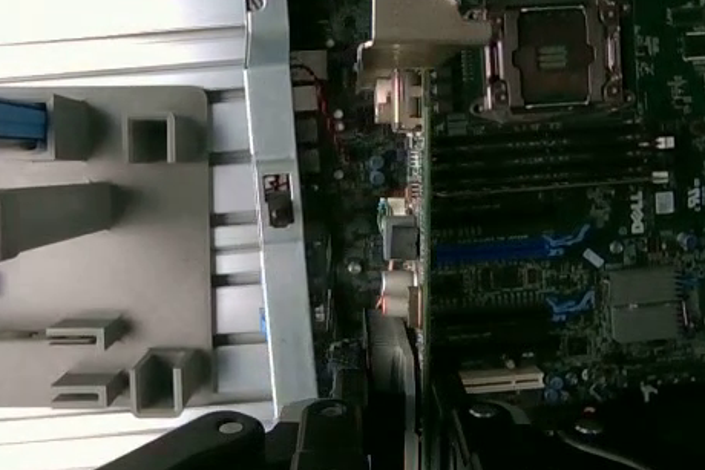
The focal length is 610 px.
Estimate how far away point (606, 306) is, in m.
0.380
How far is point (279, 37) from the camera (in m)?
0.232
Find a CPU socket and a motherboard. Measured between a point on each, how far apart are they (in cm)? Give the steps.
CPU socket: at (552, 54), depth ~ 36.8 cm
Motherboard: at (600, 146), depth ~ 37.3 cm
Offset across the image ~ 6.4 cm
Depth offset = 37.3 - 36.8 = 0.5 cm
Distance = sqrt(offset across the image**2 + depth offset**2) = sqrt(6.4**2 + 0.5**2) = 6.4 cm
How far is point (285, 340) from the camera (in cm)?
22.7
